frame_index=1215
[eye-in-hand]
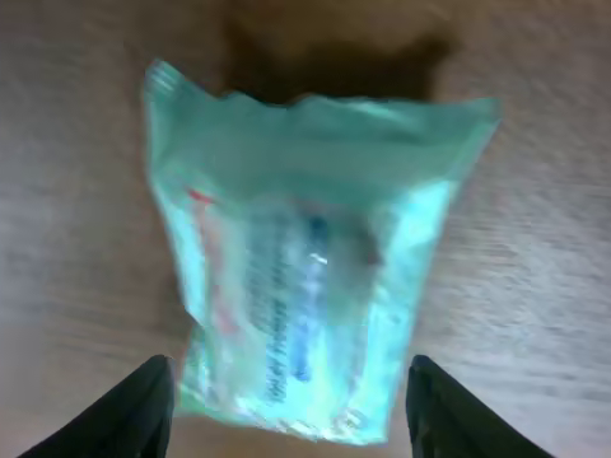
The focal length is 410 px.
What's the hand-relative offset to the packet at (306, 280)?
Head 5 mm right, 21 mm up and 9 mm forward.
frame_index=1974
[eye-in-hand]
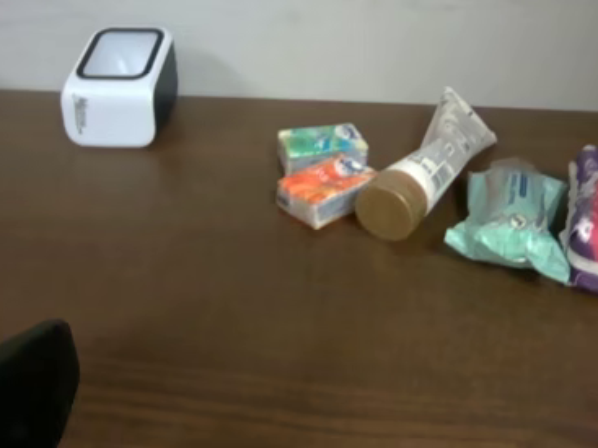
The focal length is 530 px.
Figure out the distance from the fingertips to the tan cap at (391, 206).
My estimate: 296 mm.
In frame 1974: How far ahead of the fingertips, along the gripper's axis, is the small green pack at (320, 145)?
368 mm more.
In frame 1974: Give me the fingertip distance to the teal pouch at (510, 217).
I estimate 288 mm.
